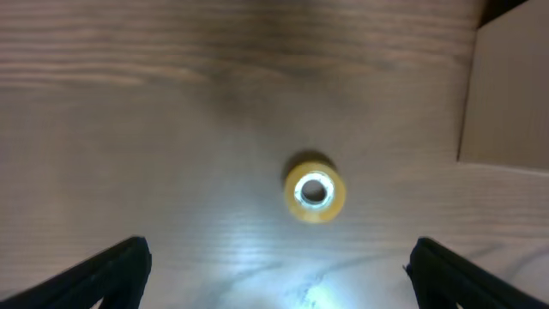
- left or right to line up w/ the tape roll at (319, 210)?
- With respect to the fingers, the tape roll at (319, 210) is located on the right.
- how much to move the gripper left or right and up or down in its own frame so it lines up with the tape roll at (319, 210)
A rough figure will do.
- The alignment correction needed for the tape roll at (319, 210) in the end effector's frame is 40 mm to the right and 86 mm down.
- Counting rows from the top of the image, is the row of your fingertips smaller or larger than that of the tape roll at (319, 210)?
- The row number is larger for the fingertips.
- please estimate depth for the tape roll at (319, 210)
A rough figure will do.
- Along the camera's viewing axis, the tape roll at (319, 210) is 254 mm out.
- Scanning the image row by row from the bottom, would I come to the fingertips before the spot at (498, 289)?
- No.
